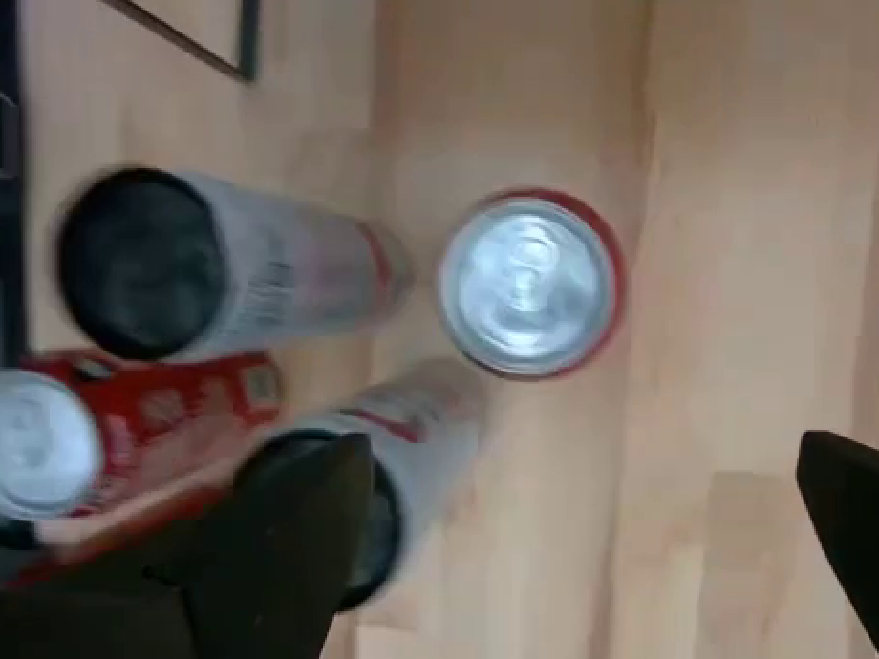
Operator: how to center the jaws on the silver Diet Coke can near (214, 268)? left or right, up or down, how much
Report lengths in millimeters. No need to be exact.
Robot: left by 100 mm / up by 16 mm
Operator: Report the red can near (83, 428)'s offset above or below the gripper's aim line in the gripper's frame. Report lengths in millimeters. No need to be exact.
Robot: down by 47 mm
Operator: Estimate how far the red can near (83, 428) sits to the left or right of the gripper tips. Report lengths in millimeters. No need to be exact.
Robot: left by 168 mm
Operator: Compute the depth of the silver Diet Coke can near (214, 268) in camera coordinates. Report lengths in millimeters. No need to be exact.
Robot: around 174 mm
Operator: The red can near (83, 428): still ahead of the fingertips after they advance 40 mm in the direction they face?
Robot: yes
